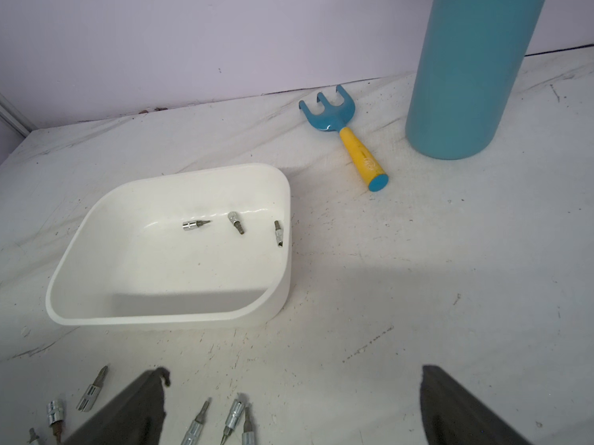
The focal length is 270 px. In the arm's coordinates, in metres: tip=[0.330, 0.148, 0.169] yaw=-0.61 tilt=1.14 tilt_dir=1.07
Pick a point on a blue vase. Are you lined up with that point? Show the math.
Blue vase: at (479, 31)
Going straight down, the gripper lands at: (332, 421)
Offset right in the picture ≈ 0.159 m
Offset up in the picture ≈ 0.242 m
Picture right, in the arm's axes = (cos(yaw), sin(yaw)) = (cos(-0.61), sin(-0.61)) = (0.820, -0.573)
Picture up, in the arm's axes = (-sin(yaw), cos(yaw)) = (0.573, 0.820)
Move = offset right · picture right + offset up · picture up = 0.159 · (0.820, -0.573) + 0.242 · (0.573, 0.820) = (0.269, 0.107) m
Goal = tip + move = (0.330, 0.148) + (0.269, 0.107) = (0.599, 0.255) m
Length of the move = √(0.269² + 0.107²) = 0.289 m
Lined up (within 0.02 m)? 0.289 ≥ 0.02, so no
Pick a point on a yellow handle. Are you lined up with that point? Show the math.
Yellow handle: at (371, 171)
Going straight down, the gripper lands at: (332, 421)
Offset right in the picture ≈ 0.069 m
Offset up in the picture ≈ 0.223 m
Picture right, in the arm's axes = (cos(yaw), sin(yaw)) = (cos(-0.61), sin(-0.61)) = (0.820, -0.573)
Picture up, in the arm's axes = (-sin(yaw), cos(yaw)) = (0.573, 0.820)
Move = offset right · picture right + offset up · picture up = 0.069 · (0.820, -0.573) + 0.223 · (0.573, 0.820) = (0.184, 0.143) m
Goal = tip + move = (0.330, 0.148) + (0.184, 0.143) = (0.514, 0.291) m
Length of the move = √(0.184² + 0.143²) = 0.233 m
Lined up (within 0.02 m)? 0.233 ≥ 0.02, so no
